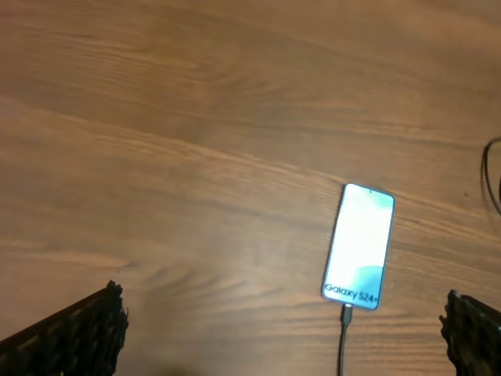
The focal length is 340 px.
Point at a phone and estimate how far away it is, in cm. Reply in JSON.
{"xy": [362, 231], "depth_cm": 45.6}
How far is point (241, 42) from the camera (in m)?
0.510
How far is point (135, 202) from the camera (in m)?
0.419
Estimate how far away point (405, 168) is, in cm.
50.4
